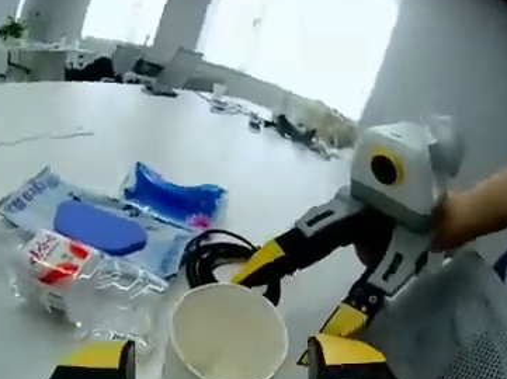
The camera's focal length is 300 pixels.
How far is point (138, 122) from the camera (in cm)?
72.3
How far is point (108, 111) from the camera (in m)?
0.742
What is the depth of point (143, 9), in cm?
294.3
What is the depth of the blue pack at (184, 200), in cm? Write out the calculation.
True span ~ 13.0 cm
Edge pixels: (127, 183), (220, 212)
Span in the image = sqrt((220 - 127)**2 + (212 - 183)**2) = 97 px
Distance = focal length * true span / span in the image = 300 * 13.0 / 97 = 40.2 cm
